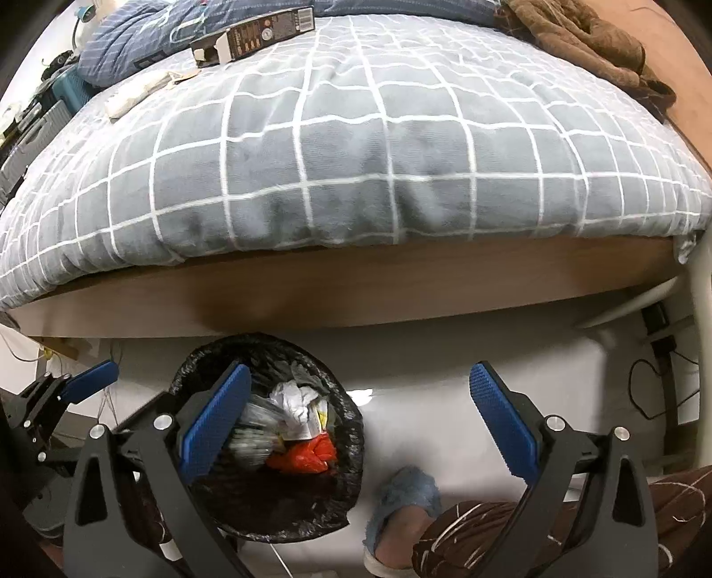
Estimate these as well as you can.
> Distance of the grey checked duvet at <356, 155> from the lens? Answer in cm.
12.7 centimeters
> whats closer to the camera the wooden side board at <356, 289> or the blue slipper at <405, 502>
the wooden side board
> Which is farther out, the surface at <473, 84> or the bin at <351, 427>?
the bin at <351, 427>
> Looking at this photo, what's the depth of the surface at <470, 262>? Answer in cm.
22.7 centimeters
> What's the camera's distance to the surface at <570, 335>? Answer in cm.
56.2 centimeters
